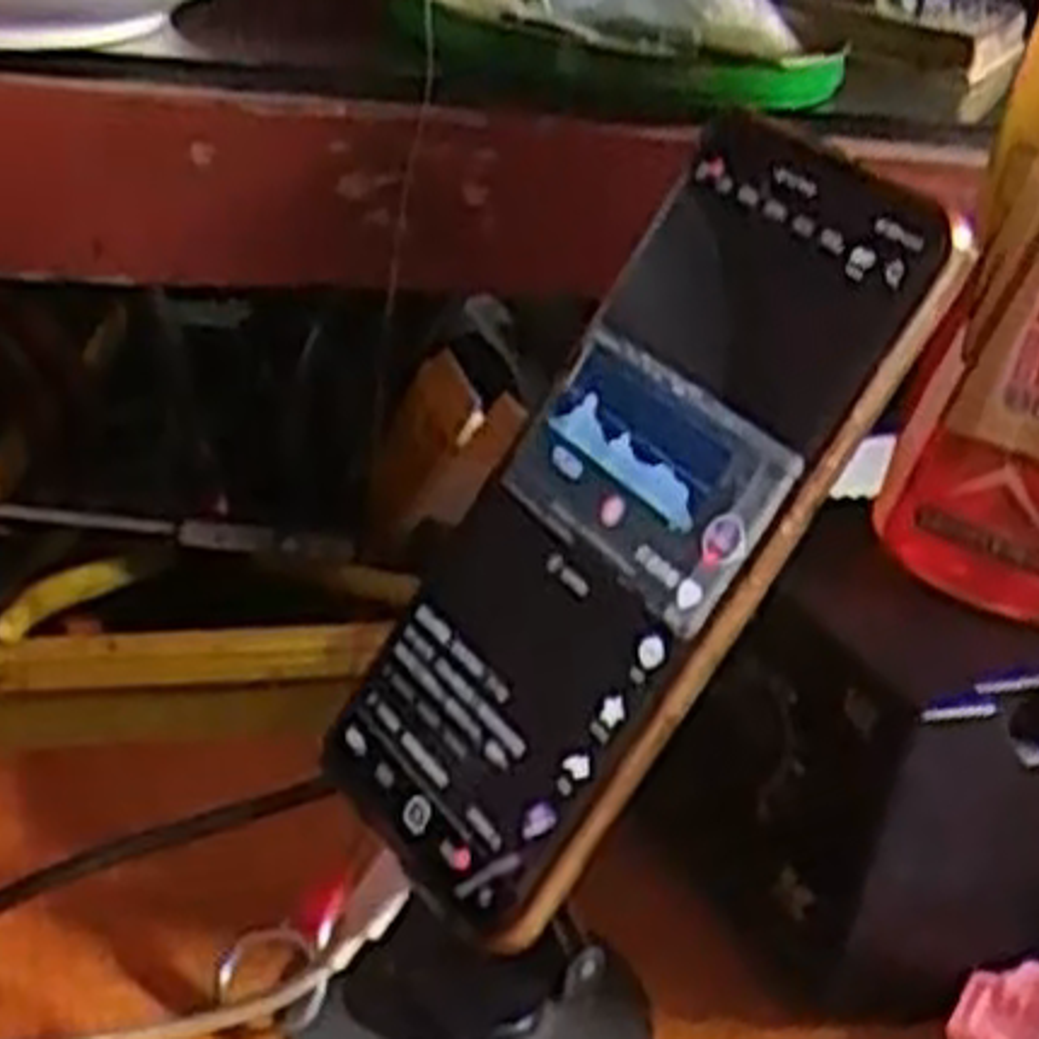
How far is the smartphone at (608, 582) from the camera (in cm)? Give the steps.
Opposite edges: (859, 164), (409, 880)
True span parallel to the image plane ≈ 17.0 cm
Apparent span = sqrt((859 - 409)^2 + (880 - 164)^2) = 846 px
Focal length ≈ 1770 px
Distance from the camera = focal length * true span / apparent span = 1770 * 17.0 / 846 = 35.6 cm
